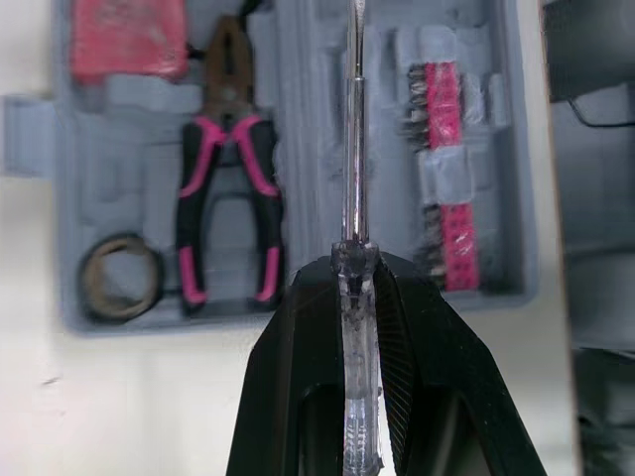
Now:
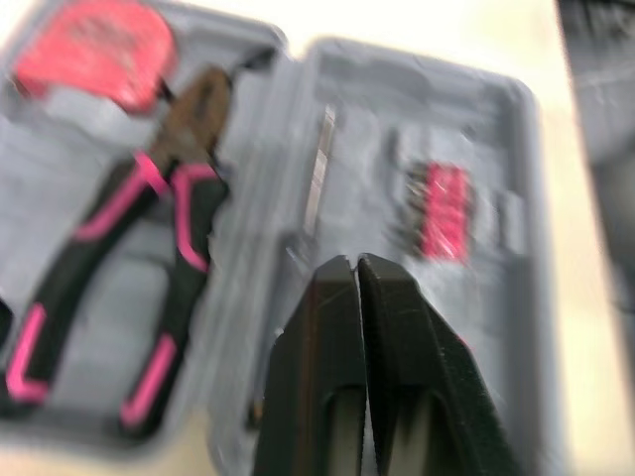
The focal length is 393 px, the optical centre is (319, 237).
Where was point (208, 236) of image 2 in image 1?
[274, 174]
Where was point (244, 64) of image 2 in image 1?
[248, 6]
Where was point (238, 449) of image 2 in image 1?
hidden
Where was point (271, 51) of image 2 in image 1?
out of view
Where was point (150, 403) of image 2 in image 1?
[275, 288]
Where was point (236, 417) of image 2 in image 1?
hidden
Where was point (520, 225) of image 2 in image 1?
[502, 100]
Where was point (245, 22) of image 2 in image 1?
out of view
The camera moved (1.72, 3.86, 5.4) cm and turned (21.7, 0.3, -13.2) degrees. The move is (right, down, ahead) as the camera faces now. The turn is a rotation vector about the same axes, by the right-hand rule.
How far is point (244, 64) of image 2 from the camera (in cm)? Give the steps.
In image 1: (248, 6)
Lens distortion: small
With the camera's turn undone = (248, 6) rotated by (-21.7, -0.3, 13.2) degrees = (287, 167)
Shift in y = 167 − 64 = 103 px
Pixels from centre = 167 − 237 = -70 px
Depth = (focal length × move down − pixels from centre × move ahead) / shift = (393 × 3.86 − (-70) × 5.4) / 103 = (1516.98 − (-378)) / 103 = 1894.98 / 103 = 18.4 cm
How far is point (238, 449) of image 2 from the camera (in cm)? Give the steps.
In image 1: hidden, so can't triangulate
Depth by eye ≈ 12.2 cm
